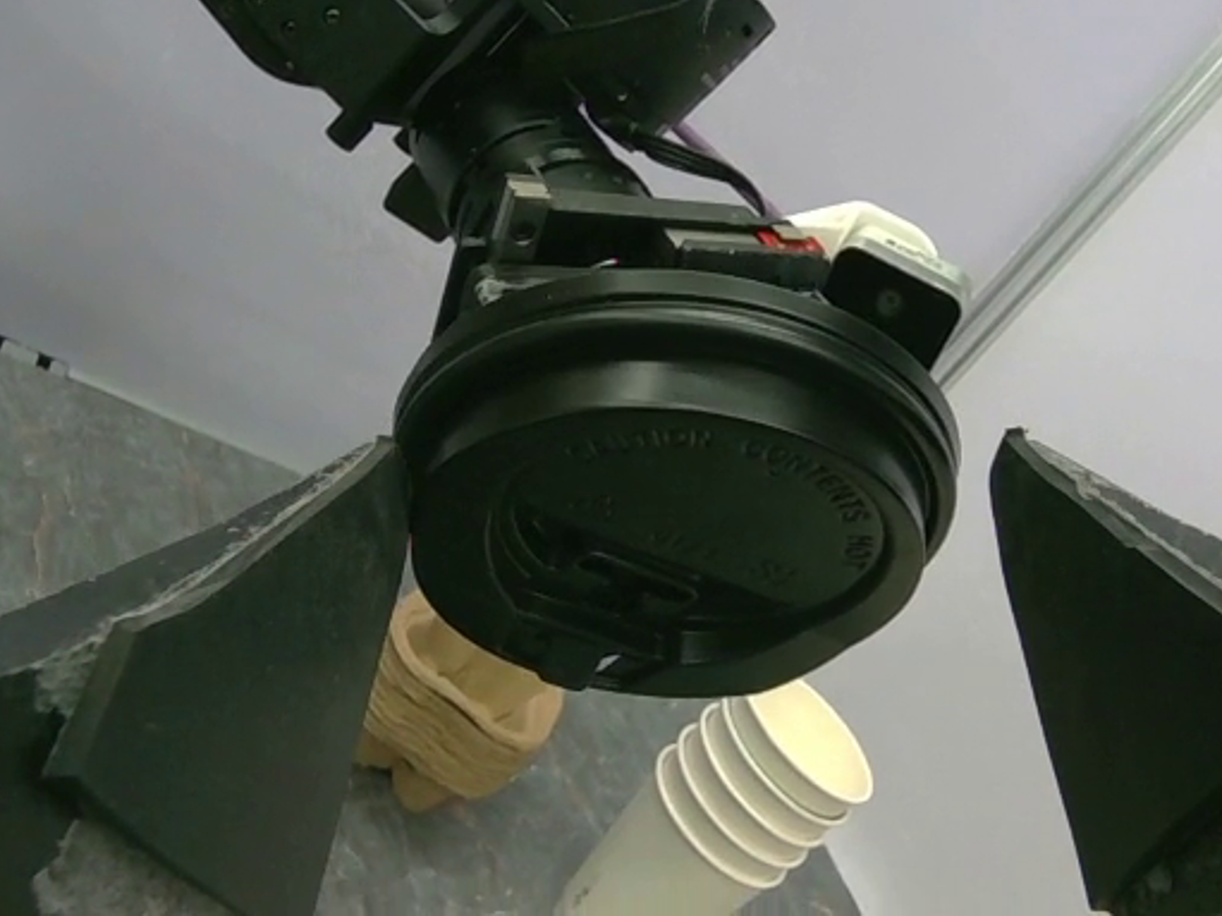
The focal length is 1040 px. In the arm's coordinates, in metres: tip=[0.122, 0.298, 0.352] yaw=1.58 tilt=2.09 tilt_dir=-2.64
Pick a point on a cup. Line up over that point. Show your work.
Cup: at (654, 869)
Where the gripper would land: (667, 497)
Offset right in the image ≈ 0.181 m
Offset up in the image ≈ 0.316 m (measured in the arm's xy plane; from this camera angle, the point appears below the landing spot)
Image right, in the arm's axes = (cos(yaw), sin(yaw)) = (cos(1.58), sin(1.58)) = (-0.009, 1.000)
Image up, in the arm's axes = (-sin(yaw), cos(yaw)) = (-1.000, -0.009)
Move = offset right × image right + offset up × image up = 0.181 × (-0.009, 1.000) + 0.316 × (-1.000, -0.009) = (-0.318, 0.178) m
New position = tip + move = (0.122, 0.298) + (-0.318, 0.178) = (-0.196, 0.476) m
Length of the move = √((-0.318)² + 0.178²) = 0.364 m
Lined up before the move (within 0.02 m)? 0.364 ≥ 0.02, so no
